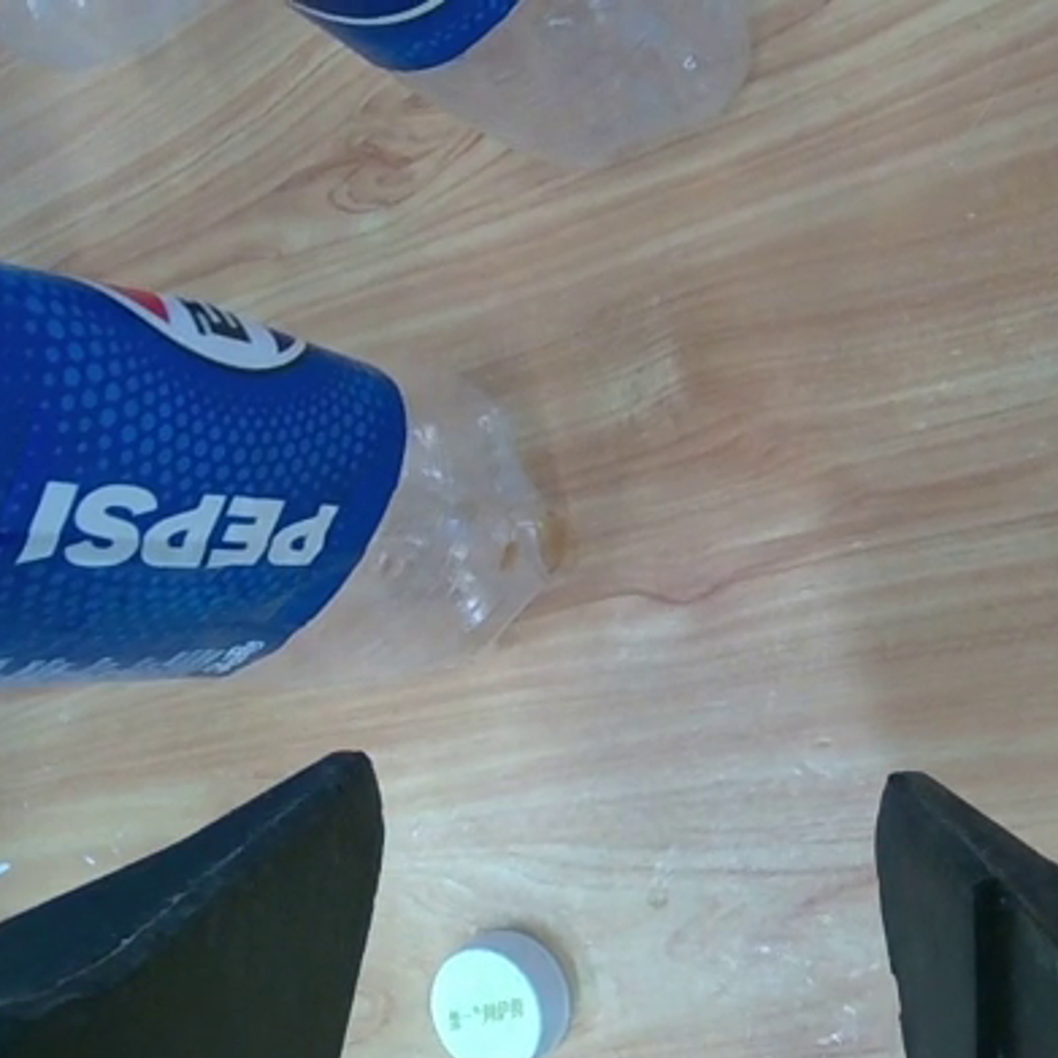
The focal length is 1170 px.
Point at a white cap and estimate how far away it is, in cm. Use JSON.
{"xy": [501, 986], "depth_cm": 25.2}
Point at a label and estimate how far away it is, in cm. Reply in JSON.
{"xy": [182, 461], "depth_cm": 15.5}
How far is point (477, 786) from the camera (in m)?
0.267
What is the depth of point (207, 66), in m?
0.289
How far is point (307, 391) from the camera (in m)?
0.173
